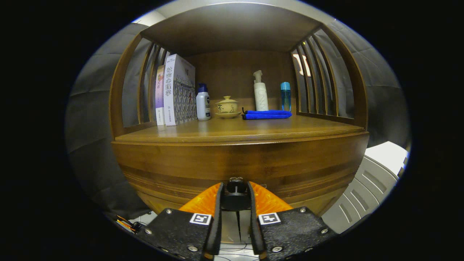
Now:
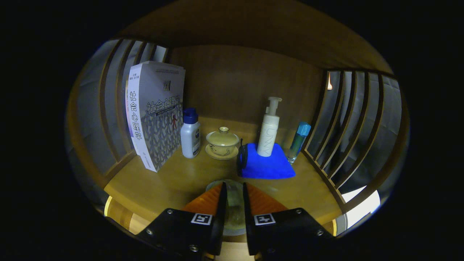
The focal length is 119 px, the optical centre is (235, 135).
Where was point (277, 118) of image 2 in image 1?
[263, 83]
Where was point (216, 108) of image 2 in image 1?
[220, 91]
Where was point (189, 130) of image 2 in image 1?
[202, 95]
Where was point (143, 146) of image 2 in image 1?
[170, 99]
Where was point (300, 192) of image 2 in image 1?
[301, 121]
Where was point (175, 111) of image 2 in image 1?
[191, 91]
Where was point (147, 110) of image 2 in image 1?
[176, 78]
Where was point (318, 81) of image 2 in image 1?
[287, 62]
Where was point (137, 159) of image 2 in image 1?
[157, 125]
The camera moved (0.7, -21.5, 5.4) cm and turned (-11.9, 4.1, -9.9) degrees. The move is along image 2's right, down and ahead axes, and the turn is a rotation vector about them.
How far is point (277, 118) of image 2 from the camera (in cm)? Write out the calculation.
Match in image 1: (263, 83)
Lens distortion: too large to triangulate
Estimated depth ≈ 27.5 cm
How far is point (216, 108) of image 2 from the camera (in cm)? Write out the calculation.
Match in image 1: (220, 91)
Lens distortion: too large to triangulate
Estimated depth ≈ 35.0 cm
